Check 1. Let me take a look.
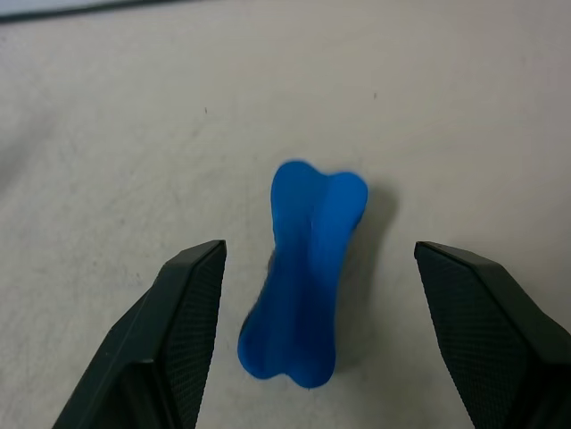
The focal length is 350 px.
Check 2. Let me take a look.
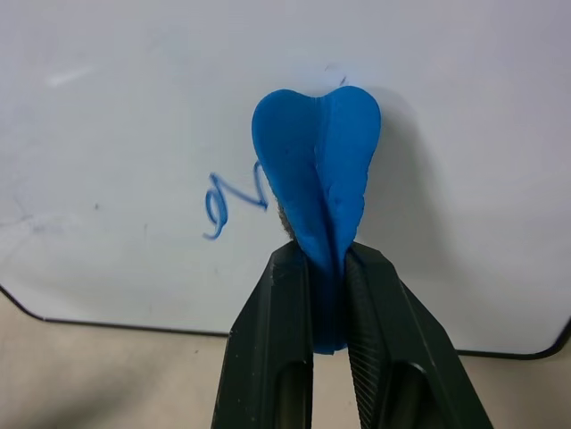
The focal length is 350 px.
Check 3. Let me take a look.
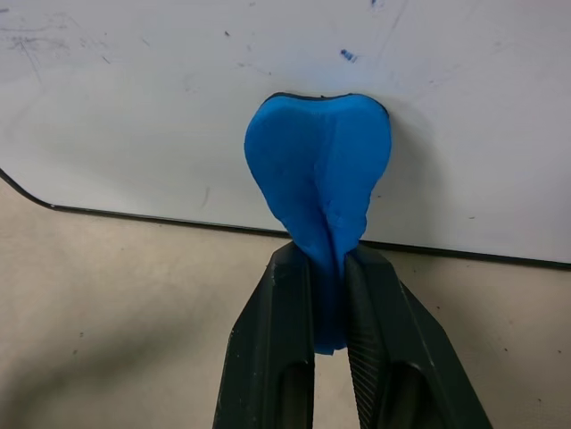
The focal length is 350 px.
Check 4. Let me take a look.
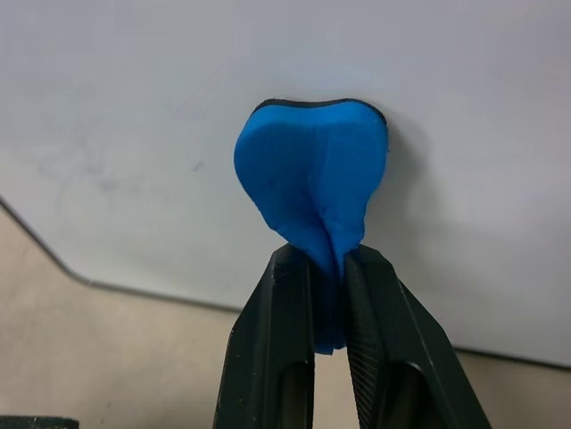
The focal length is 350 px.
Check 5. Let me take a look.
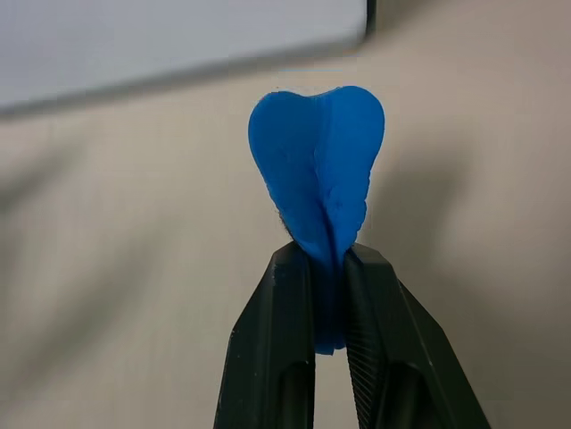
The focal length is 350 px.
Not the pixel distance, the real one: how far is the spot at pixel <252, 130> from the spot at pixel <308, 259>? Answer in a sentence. Measured point to point, the spot at pixel <252, 130> and the spot at pixel <308, 259> are 0.036 m apart.
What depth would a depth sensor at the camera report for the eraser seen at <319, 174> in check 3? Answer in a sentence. The eraser seen at <319, 174> in check 3 has a depth from the camera of 0.084 m.
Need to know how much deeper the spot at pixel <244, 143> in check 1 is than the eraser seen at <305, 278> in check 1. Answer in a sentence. With the eraser seen at <305, 278> in check 1 set to zero depth, the spot at pixel <244, 143> in check 1 sits at 0.049 m.
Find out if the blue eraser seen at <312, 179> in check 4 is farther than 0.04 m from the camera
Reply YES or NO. YES.
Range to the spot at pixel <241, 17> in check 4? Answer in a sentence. The estimated depth of the spot at pixel <241, 17> in check 4 from the camera is 0.074 m.
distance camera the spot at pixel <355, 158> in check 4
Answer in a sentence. The depth of the spot at pixel <355, 158> in check 4 is 0.079 m.
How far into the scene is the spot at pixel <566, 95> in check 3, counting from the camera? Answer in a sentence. The spot at pixel <566, 95> in check 3 has a depth from the camera of 0.077 m.
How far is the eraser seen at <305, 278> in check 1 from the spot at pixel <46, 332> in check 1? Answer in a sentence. The distance of the eraser seen at <305, 278> in check 1 from the spot at pixel <46, 332> in check 1 is about 0.096 m.
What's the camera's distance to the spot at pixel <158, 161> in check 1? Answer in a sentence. The range from the camera to the spot at pixel <158, 161> in check 1 is 0.159 m.
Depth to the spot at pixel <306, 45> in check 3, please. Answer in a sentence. The distance from the camera to the spot at pixel <306, 45> in check 3 comes out to 0.077 m.
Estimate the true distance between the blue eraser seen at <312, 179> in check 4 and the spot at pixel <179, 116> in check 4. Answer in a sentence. A straight line from the blue eraser seen at <312, 179> in check 4 to the spot at pixel <179, 116> in check 4 would be 0.042 m long.
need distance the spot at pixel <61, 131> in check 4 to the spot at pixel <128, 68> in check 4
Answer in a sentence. The distance of the spot at pixel <61, 131> in check 4 from the spot at pixel <128, 68> in check 4 is about 0.037 m.
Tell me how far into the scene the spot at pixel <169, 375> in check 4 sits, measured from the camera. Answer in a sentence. The camera sees the spot at pixel <169, 375> in check 4 at a depth of 0.169 m.
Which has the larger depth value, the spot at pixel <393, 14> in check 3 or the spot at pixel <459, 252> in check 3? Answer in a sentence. Seen from the camera, of the spot at pixel <393, 14> in check 3 and the spot at pixel <459, 252> in check 3 the further one is the spot at pixel <459, 252> in check 3.
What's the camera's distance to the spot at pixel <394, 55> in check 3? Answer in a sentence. The camera sees the spot at pixel <394, 55> in check 3 at a depth of 0.075 m.
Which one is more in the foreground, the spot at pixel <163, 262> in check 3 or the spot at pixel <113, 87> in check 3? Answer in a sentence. Comparing how far the spot at pixel <163, 262> in check 3 and the spot at pixel <113, 87> in check 3 are from the camera, the nearer is the spot at pixel <113, 87> in check 3.
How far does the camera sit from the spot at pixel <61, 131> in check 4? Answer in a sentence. The distance from the camera to the spot at pixel <61, 131> in check 4 comes out to 0.108 m.
